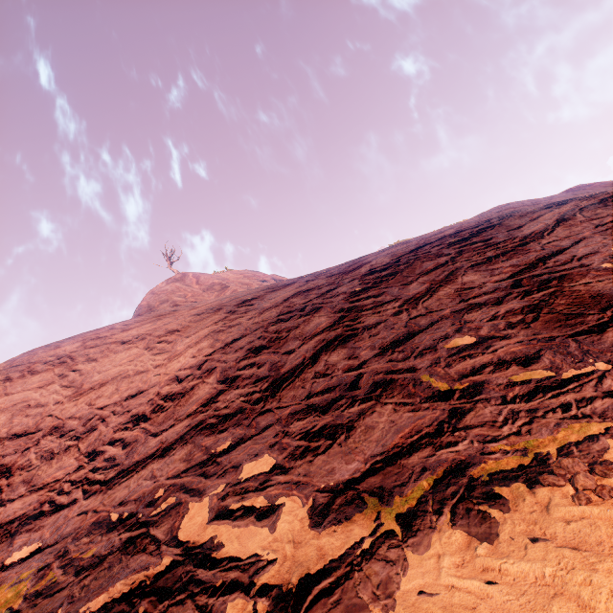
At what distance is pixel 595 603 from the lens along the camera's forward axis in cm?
118

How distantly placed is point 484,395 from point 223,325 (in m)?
8.12

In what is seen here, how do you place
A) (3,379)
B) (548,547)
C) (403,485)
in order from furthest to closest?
(3,379) > (403,485) > (548,547)

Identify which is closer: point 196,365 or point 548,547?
point 548,547

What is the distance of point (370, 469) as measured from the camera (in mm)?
2805

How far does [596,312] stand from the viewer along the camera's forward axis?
337 centimetres

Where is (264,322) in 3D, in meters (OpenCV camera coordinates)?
(-1.18, 0.45, 8.70)

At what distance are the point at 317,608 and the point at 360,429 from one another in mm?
1835

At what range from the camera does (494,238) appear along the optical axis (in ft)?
23.7

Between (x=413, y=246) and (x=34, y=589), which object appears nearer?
(x=34, y=589)

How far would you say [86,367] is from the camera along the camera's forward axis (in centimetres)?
1055

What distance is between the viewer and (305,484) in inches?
118

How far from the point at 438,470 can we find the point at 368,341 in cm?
302

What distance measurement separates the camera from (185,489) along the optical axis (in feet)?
12.9

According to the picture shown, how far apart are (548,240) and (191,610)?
24.3ft

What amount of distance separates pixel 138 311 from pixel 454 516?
1045 inches

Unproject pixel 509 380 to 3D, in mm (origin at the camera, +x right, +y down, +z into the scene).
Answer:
(2019, 740, 3055)

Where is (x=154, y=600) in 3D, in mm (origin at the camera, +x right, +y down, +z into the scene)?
(-1178, 2279, 2379)

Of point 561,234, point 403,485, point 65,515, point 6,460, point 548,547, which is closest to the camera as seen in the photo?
point 548,547

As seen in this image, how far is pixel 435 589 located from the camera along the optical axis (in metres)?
1.56

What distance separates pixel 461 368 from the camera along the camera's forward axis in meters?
3.61

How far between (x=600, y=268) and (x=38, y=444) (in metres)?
11.5
